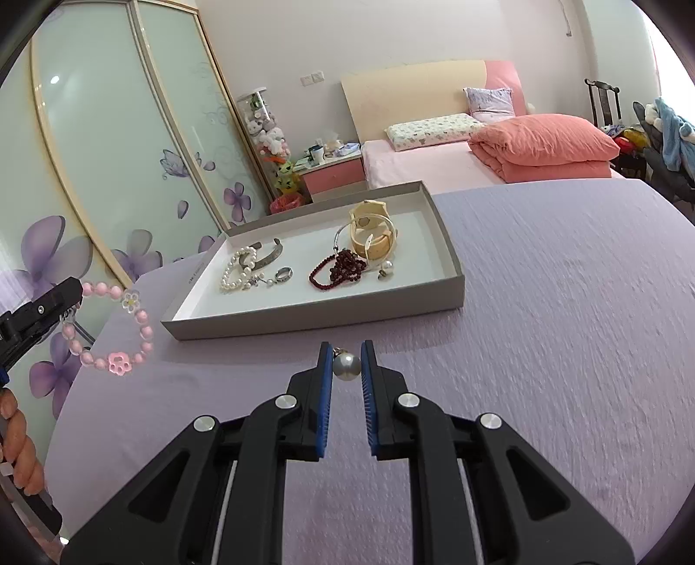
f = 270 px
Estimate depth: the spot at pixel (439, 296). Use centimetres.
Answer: Around 19.9 centimeters.
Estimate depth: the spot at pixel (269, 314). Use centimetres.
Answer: Around 22.6 centimeters.
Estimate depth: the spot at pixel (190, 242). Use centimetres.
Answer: Around 123.7 centimeters.
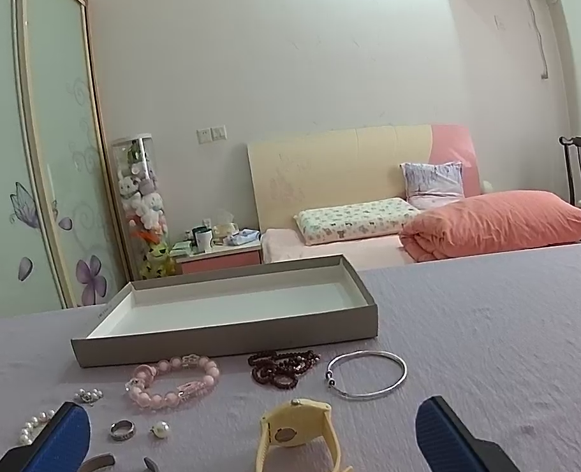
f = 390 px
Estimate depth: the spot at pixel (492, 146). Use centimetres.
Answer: Around 254.8 centimeters.
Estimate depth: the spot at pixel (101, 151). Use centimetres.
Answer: Around 224.5 centimeters.
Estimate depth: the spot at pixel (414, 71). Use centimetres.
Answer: Around 241.6 centimeters.
